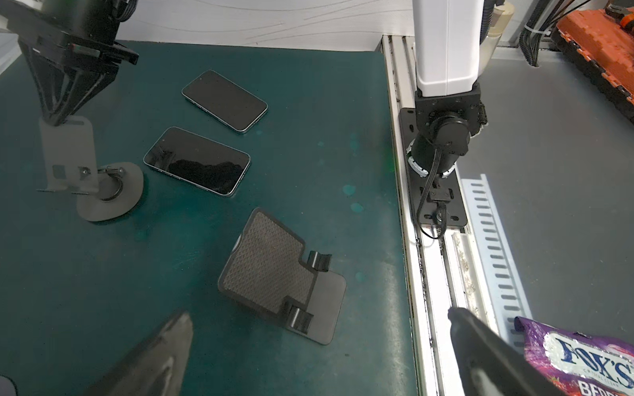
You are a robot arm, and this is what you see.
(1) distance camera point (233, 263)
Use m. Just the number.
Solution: 0.209
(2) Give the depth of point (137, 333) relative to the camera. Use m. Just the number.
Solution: 0.300
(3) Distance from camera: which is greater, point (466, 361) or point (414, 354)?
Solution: point (414, 354)
